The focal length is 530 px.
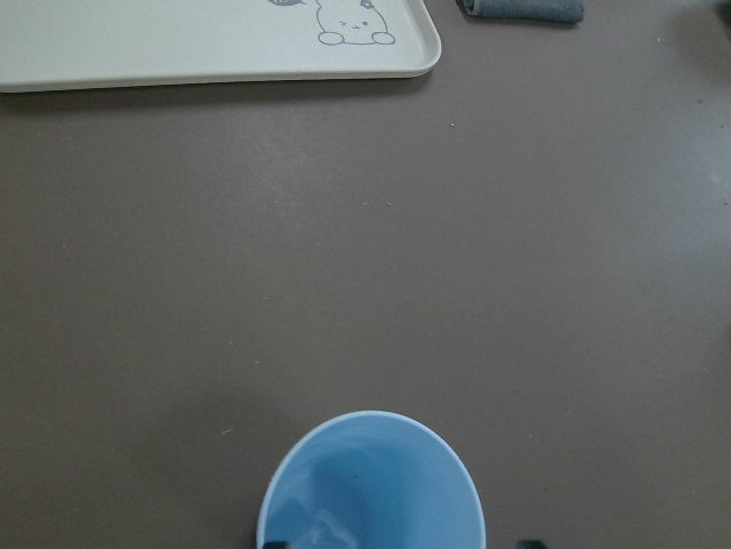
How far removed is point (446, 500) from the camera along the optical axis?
20.3 cm

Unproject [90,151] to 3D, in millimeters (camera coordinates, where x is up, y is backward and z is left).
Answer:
(67, -282, 146)

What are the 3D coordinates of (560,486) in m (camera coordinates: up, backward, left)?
(-0.113, -0.288, -0.105)

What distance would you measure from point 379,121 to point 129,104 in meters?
0.153

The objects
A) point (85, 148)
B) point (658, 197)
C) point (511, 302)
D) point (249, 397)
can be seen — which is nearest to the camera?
point (249, 397)

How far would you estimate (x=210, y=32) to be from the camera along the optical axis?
0.338 m

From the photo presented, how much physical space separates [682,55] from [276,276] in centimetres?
46.9

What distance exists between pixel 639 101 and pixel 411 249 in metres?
0.281

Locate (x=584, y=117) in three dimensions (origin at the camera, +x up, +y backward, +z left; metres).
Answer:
(0.128, -0.423, -0.174)

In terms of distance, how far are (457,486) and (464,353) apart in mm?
114

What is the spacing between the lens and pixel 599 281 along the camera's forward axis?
0.357 m

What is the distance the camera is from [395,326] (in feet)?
0.972

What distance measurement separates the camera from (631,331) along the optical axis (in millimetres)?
349

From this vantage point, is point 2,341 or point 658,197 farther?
point 658,197

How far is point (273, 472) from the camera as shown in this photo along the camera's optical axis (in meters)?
0.246

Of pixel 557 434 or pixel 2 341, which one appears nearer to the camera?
pixel 2 341

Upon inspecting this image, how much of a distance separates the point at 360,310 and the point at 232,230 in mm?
82

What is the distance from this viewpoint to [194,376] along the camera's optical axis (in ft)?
0.829

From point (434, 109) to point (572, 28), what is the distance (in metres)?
0.194

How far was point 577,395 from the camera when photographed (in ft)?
1.036

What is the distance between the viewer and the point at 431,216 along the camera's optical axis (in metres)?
0.335

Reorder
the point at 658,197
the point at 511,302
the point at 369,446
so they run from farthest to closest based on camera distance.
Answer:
the point at 658,197
the point at 511,302
the point at 369,446

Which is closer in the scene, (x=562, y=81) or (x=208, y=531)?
(x=208, y=531)
